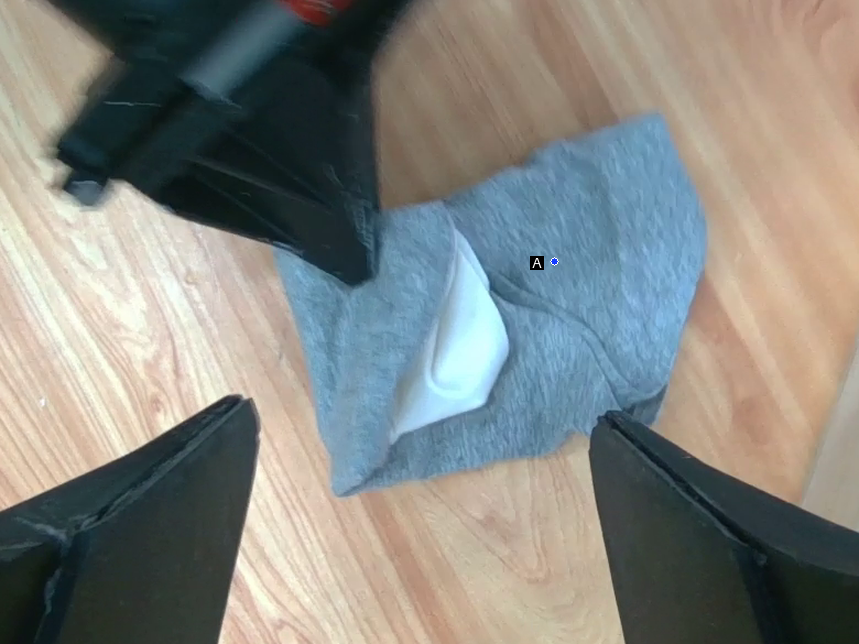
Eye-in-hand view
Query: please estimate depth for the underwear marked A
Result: About 25 cm
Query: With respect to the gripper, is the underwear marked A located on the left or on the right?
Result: Right
